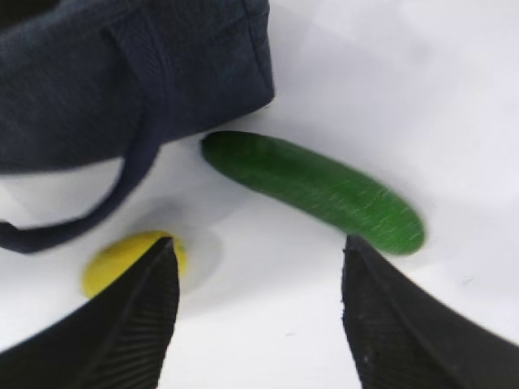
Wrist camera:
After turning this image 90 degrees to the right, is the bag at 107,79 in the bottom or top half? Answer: Top
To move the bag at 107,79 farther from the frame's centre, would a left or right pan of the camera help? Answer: Right
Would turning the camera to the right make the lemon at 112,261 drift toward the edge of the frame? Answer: Yes
